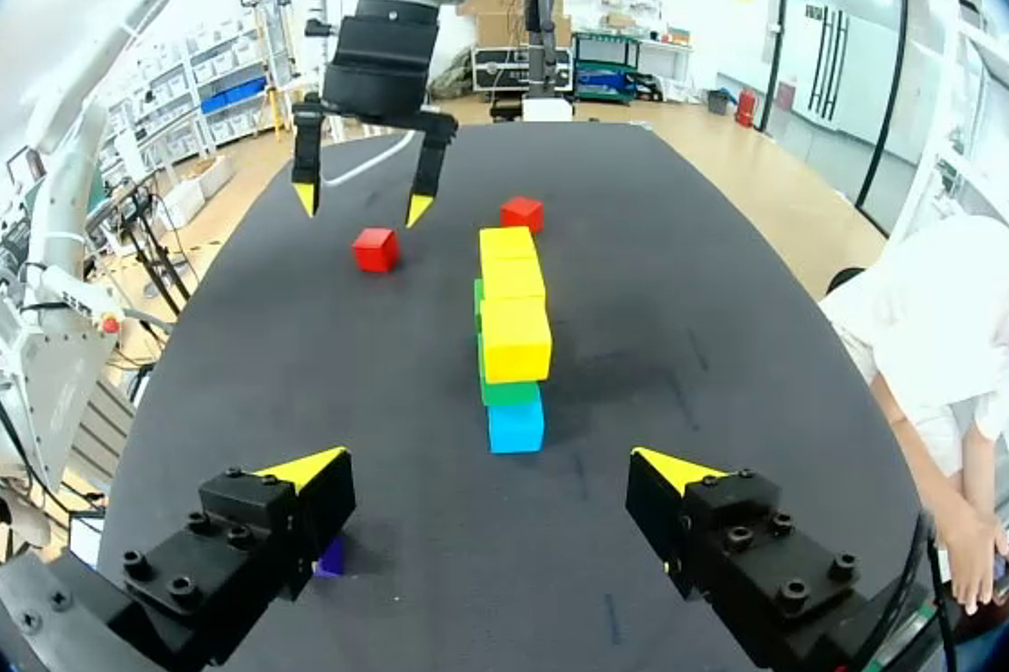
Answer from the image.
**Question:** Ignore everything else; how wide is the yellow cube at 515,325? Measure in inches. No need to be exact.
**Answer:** ~1 inch

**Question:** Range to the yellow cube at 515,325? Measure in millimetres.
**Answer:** ~175 millimetres

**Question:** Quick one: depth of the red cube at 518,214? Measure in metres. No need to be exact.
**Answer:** ~0.36 metres

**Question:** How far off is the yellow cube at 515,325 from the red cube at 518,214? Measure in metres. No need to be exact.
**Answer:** ~0.21 metres

